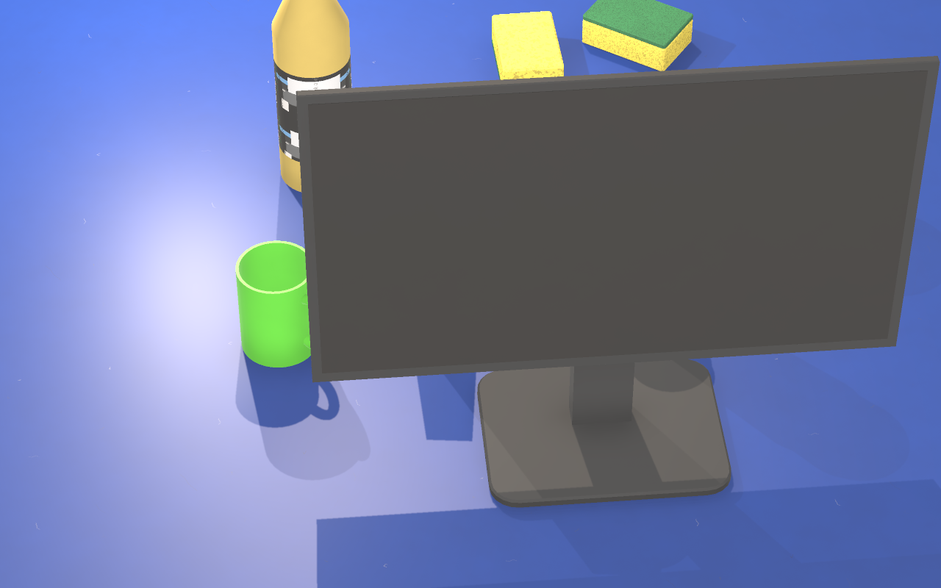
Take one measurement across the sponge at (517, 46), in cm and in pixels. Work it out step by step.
True size ≈ 6.9 cm
Opposite edges: (493, 48), (558, 43)
Size in pixels = √((558 - 493)² + (48 - 43)²) = 65 px
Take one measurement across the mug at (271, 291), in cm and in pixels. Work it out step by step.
True size ≈ 11.9 cm
Opposite edges: (269, 241), (276, 367)
Size in pixels = √((276 - 269)² + (367 - 241)²) = 126 px
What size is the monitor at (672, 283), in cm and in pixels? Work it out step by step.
True size ≈ 52.5 cm
Opposite edges: (308, 304), (906, 271)
Size in pixels = √((906 - 308)² + (304 - 271)²) = 599 px
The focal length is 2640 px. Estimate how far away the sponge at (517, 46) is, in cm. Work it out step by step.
Distance = focal length · true size / size in pixels = 2640 · 6.9 / 65 = 280.2 cm
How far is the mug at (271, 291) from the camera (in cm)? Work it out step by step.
Distance = focal length · true size / size in pixels = 2640 · 11.9 / 126 = 249.3 cm
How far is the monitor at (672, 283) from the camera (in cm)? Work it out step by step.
Distance = focal length · true size / size in pixels = 2640 · 52.5 / 599 = 231.4 cm
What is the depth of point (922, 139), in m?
2.21
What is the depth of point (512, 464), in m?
2.39
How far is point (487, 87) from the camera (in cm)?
213.3
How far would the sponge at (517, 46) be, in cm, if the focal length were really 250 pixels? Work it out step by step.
Distance = focal length · true size / size in pixels = 250 · 6.9 / 65 = 26.5 cm
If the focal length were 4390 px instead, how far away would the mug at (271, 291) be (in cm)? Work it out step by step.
Distance = focal length · true size / size in pixels = 4390 · 11.9 / 126 = 414.6 cm
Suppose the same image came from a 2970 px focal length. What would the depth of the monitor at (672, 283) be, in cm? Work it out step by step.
Distance = focal length · true size / size in pixels = 2970 · 52.5 / 599 = 260.3 cm
